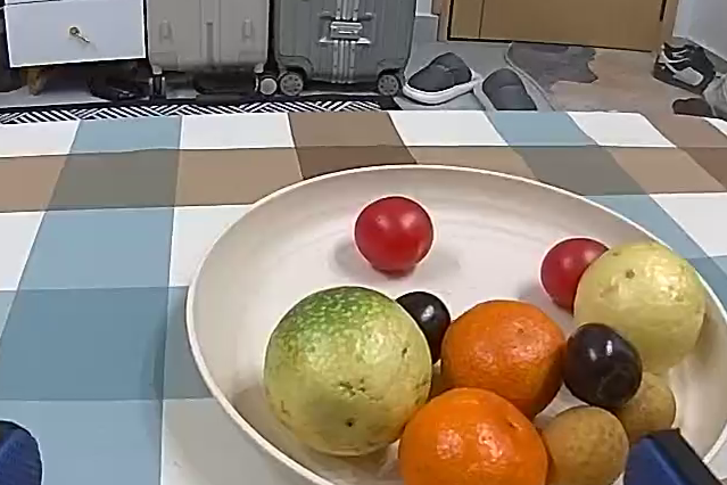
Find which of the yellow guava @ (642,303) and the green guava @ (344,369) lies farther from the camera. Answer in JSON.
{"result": "yellow guava"}
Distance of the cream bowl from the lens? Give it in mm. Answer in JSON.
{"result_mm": 324}
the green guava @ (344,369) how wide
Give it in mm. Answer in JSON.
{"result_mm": 50}
